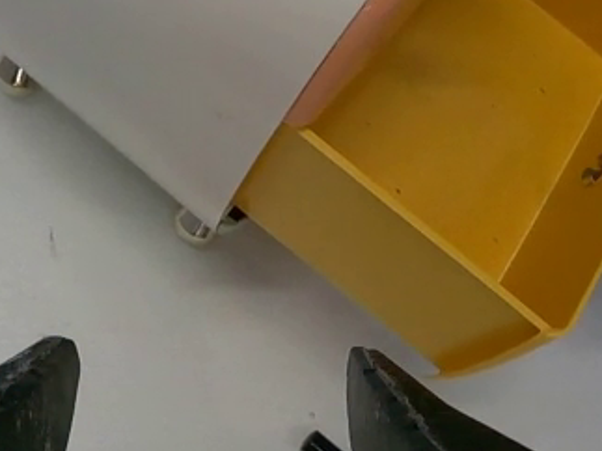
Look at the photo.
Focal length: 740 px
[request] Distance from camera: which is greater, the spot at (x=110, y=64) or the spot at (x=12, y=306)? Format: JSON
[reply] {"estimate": "spot at (x=12, y=306)"}
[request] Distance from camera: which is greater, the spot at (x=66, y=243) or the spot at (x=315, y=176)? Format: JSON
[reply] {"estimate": "spot at (x=66, y=243)"}
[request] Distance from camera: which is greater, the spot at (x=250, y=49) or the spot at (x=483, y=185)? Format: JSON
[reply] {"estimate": "spot at (x=483, y=185)"}
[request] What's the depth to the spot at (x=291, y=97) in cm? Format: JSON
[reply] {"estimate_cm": 22.0}
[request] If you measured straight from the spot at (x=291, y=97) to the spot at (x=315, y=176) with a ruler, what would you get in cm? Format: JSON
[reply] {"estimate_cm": 3.5}
